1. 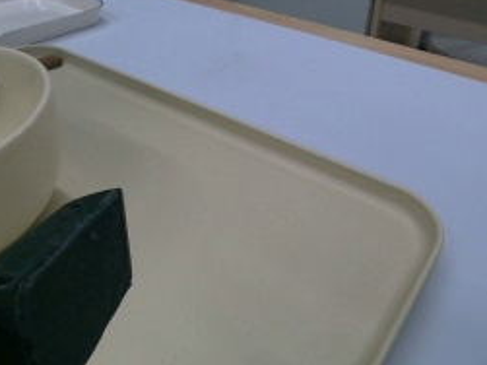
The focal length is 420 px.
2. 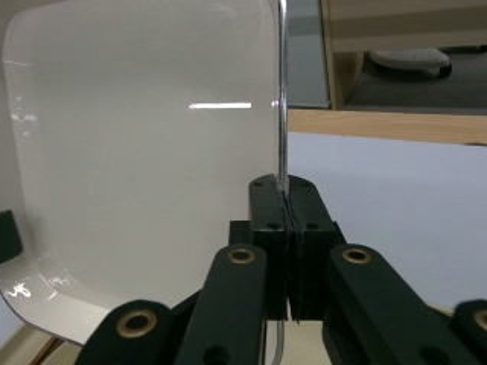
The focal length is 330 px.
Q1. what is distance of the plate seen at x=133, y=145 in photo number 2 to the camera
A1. 0.166 m.

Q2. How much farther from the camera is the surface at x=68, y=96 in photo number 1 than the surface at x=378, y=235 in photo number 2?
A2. 0.046 m.

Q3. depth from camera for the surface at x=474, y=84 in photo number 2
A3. 1.530 m.

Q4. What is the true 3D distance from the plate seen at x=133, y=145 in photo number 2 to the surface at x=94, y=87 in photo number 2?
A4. 0.038 m.

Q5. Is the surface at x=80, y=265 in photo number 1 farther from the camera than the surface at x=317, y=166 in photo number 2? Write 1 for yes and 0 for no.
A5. 0

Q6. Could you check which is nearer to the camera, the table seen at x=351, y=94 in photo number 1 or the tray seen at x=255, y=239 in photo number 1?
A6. The tray.

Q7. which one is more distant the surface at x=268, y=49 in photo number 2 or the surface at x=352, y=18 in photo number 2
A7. The surface at x=352, y=18 in photo number 2.

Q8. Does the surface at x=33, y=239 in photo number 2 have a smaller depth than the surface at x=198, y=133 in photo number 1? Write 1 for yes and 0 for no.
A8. 1

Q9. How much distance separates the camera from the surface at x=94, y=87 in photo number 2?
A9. 0.172 m.

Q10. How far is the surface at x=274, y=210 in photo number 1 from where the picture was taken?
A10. 0.232 m.

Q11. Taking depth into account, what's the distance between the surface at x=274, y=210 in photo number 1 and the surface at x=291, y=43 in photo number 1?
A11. 0.259 m.

